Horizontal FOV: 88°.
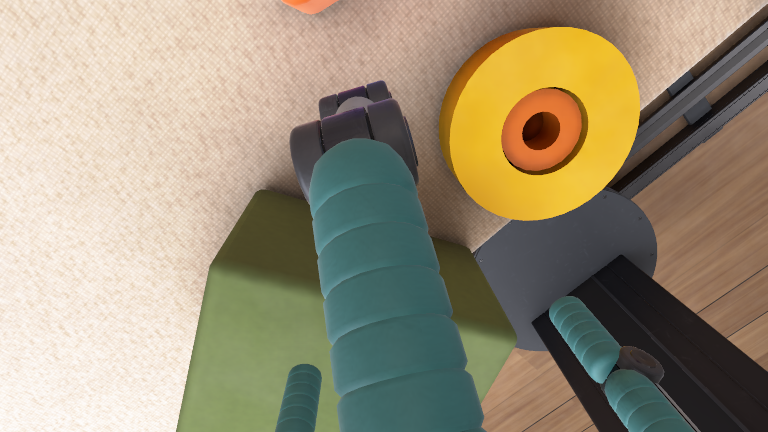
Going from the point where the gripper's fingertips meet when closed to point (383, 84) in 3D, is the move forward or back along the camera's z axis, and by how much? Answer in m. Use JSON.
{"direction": "back", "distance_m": 0.074}

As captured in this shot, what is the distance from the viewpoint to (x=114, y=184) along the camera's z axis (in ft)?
0.918

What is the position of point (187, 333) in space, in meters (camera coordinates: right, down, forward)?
(-0.164, 0.098, 0.335)

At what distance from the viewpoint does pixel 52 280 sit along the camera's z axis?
30.7 centimetres

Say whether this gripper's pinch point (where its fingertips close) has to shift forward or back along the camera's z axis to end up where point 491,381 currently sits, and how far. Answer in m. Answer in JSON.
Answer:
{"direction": "forward", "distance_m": 0.059}

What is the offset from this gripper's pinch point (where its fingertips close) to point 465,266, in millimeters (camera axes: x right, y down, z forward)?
(44, 8, 106)

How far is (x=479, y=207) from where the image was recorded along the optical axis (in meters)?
0.307

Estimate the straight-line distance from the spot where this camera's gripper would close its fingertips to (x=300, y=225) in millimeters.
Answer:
104

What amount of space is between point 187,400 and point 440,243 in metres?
0.189

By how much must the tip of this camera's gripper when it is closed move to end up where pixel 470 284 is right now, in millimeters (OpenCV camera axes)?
(43, 17, 84)

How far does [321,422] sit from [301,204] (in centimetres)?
13.8

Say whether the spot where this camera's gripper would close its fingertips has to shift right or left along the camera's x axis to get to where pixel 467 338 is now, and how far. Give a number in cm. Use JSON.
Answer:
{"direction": "right", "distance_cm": 3.2}

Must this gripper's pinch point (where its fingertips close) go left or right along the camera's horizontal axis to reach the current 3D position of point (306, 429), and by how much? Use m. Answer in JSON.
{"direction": "left", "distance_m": 0.043}

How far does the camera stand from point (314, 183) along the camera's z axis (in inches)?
2.22

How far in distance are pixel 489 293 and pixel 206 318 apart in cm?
16.5

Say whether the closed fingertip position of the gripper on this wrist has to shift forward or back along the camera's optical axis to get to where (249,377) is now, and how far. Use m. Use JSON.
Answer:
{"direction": "forward", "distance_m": 0.044}

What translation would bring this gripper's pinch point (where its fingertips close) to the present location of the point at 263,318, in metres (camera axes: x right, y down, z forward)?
(-0.074, 0.024, 0.029)

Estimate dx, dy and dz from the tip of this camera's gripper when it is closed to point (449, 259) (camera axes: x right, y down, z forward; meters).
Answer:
(0.033, 0.003, 0.107)

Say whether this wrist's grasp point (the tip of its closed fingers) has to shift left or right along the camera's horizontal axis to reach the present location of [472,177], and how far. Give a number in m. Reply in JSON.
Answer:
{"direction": "right", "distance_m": 0.044}

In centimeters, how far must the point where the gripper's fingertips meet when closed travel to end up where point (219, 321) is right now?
10.3
